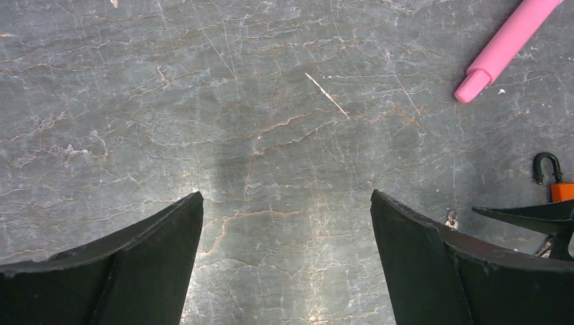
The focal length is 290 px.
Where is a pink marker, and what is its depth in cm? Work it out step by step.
Location: (483, 64)
Opposite edges: (495, 36), (516, 54)
Apparent size = √((516 − 495)² + (54 − 36)²) = 28 px
Physical size ≈ 3.2 cm
Distance = focal length × physical size ÷ apparent size = 290 × 3.2 ÷ 28 = 33.1 cm
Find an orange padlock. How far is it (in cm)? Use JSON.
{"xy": [560, 189], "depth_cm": 36.5}
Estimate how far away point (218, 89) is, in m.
0.301
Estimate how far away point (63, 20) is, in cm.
27.5
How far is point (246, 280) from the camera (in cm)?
30.3
